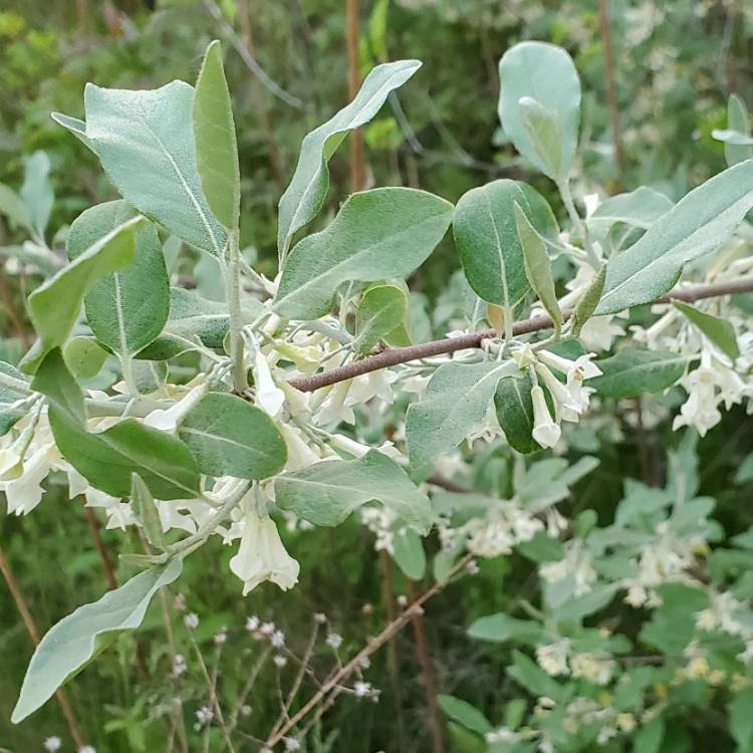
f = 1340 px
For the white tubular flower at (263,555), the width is 1.1 cm.
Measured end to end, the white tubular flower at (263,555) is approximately 1.7 cm.
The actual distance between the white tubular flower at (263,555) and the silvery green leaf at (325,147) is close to 8.3 cm.
